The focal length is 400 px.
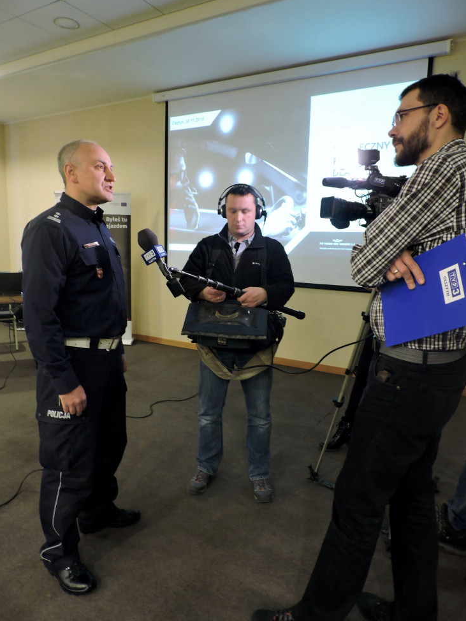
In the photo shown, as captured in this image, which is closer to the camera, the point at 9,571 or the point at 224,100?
the point at 9,571

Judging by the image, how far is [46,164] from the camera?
6664mm

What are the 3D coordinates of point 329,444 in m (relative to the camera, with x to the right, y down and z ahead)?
(0.65, 0.90, 2.71)

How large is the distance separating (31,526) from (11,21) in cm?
435

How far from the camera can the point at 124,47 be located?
4024 millimetres

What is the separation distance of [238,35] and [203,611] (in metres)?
4.21

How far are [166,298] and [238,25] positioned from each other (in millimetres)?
3277

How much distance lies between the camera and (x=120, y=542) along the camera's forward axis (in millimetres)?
1810

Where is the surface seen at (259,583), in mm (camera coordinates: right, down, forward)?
(103, 1079, 1598)

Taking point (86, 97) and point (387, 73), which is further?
point (86, 97)

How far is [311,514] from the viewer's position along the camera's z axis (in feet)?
6.70

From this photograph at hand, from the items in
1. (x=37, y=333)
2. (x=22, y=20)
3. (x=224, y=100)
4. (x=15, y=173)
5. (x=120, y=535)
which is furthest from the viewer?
(x=15, y=173)

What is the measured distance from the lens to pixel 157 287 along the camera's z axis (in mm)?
5696

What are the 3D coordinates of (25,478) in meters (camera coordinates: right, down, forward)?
(-1.18, 0.95, 2.29)

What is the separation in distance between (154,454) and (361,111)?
146 inches

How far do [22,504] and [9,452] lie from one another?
0.64m

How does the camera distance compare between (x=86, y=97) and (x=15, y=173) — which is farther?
(x=15, y=173)

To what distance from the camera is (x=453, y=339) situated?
1.01 meters

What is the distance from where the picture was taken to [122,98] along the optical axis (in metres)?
5.54

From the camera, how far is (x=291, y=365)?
4800 millimetres

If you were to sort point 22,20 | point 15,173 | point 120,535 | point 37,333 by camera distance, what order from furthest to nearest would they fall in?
point 15,173, point 22,20, point 120,535, point 37,333

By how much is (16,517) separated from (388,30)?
4430 millimetres

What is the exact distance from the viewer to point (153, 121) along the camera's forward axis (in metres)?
5.38
